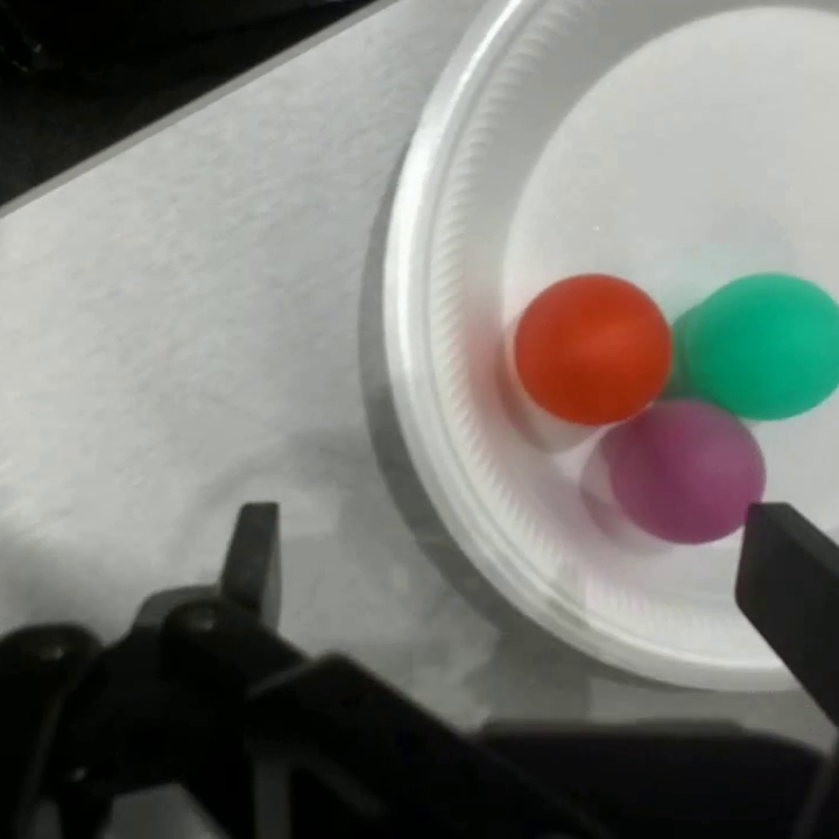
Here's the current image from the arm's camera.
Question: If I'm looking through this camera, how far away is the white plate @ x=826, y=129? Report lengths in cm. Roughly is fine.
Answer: 24

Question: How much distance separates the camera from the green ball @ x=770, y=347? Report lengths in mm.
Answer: 212

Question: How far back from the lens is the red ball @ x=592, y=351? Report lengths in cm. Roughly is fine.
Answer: 20

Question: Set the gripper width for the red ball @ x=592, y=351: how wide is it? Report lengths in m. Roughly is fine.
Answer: 0.04

